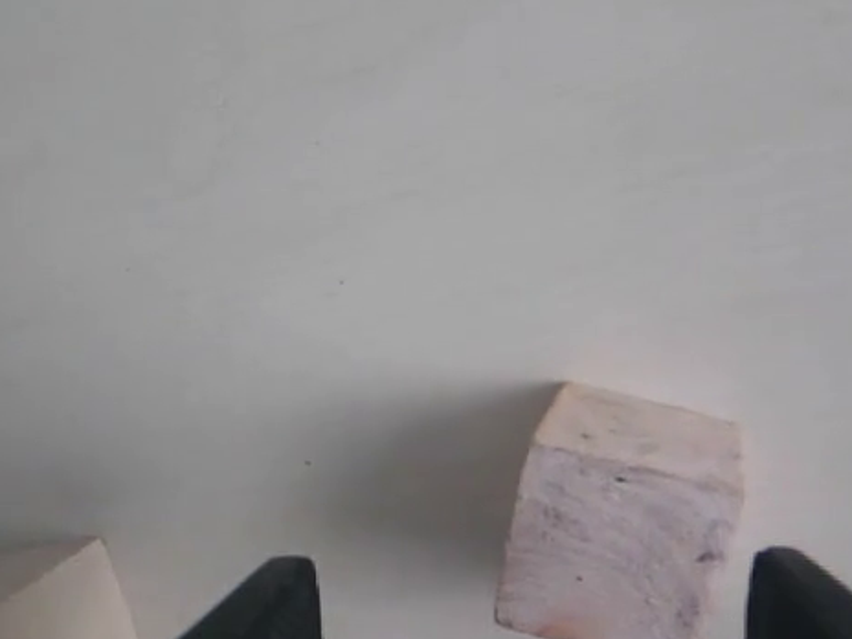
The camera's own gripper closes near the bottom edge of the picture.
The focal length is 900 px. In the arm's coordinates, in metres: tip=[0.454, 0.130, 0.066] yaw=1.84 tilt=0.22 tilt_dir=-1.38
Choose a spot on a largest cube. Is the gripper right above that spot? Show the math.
Largest cube: at (628, 496)
Going straight down, the gripper lands at: (580, 485)
Gap right in the picture ≈ 0.008 m
Gap up in the picture ≈ 0.000 m
Picture right, in the arm's axes = (cos(yaw), sin(yaw)) = (cos(1.84), sin(1.84)) = (-0.266, 0.964)
Picture up, in the arm's axes = (-sin(yaw), cos(yaw)) = (-0.964, -0.266)
Move = gap right × picture right + gap up × picture up = 0.008 × (-0.266, 0.964) + 0.000 × (-0.964, -0.266) = (-0.002, 0.008) m
Goal = tip + move = (0.454, 0.130) + (-0.002, 0.008) = (0.452, 0.138) m
Distance to move = √((-0.002)² + 0.008²) = 0.008 m
Lined up (within 0.02 m)? 0.008 < 0.02, so yes
